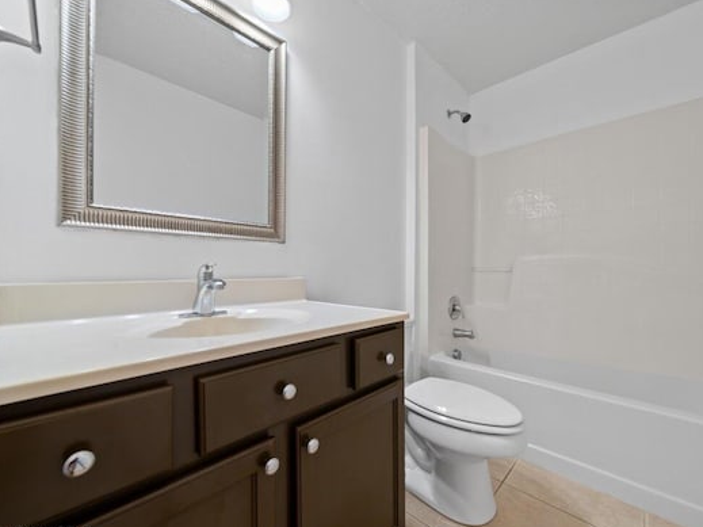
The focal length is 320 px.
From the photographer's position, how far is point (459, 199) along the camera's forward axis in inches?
88.2

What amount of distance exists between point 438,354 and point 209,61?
1776 mm

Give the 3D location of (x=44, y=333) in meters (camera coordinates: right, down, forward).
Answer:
(-0.61, 0.14, 0.60)

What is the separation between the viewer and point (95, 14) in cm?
83

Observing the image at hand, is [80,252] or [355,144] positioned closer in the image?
[80,252]

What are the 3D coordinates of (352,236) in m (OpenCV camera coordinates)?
(0.00, -0.13, 1.50)

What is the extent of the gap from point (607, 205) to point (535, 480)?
5.07 ft

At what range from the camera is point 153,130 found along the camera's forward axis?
3.05ft

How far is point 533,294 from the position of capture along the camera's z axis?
6.87ft

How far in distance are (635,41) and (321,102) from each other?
1.86 metres

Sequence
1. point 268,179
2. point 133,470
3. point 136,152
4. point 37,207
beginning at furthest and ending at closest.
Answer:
point 268,179
point 136,152
point 37,207
point 133,470

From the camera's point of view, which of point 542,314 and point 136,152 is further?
point 542,314

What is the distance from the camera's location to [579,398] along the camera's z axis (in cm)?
142

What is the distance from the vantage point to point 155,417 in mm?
445

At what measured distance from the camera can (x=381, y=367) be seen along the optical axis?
0.87m

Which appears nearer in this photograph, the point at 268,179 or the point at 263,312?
the point at 263,312

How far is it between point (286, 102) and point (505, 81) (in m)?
1.85

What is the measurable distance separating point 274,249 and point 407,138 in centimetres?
110

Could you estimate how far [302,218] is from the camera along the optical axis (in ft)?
4.23

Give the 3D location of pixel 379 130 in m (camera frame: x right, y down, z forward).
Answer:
(0.14, -0.69, 1.67)

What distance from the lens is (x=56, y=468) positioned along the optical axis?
1.21 ft

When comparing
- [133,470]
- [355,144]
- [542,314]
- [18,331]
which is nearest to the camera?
[133,470]

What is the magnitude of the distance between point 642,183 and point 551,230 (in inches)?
18.8
